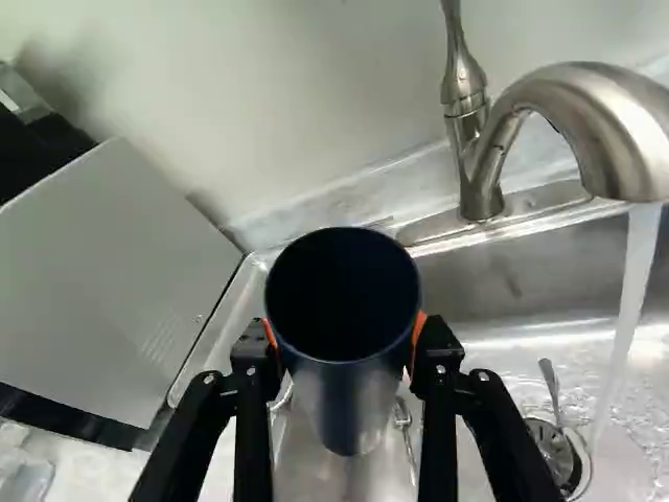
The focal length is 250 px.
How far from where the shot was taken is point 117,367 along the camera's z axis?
1.068ft

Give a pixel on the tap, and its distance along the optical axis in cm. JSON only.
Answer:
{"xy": [600, 119], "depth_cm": 11.6}

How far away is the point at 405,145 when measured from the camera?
0.415 metres

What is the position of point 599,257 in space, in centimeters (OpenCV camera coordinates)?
(33.1, -0.5, 31.9)

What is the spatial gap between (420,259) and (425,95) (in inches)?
9.43

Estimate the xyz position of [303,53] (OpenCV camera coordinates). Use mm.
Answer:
(-57, -288, 343)

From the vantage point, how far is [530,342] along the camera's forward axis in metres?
0.406

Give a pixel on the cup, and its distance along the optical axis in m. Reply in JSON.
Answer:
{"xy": [343, 325], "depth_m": 0.177}

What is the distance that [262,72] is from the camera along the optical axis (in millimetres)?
365

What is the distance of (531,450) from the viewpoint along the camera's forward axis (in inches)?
3.46

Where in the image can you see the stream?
(635, 277)

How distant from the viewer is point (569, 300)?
371 mm

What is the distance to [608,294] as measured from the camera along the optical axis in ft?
1.142

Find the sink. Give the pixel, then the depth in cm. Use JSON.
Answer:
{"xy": [501, 282], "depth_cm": 37.6}

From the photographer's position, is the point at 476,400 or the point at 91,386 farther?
the point at 91,386

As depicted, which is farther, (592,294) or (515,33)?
(592,294)

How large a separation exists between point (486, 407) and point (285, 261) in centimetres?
11.2

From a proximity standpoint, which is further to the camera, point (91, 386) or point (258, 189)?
point (258, 189)

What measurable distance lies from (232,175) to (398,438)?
0.561m

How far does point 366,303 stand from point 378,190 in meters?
0.328

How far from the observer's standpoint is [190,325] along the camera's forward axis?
42.5 centimetres
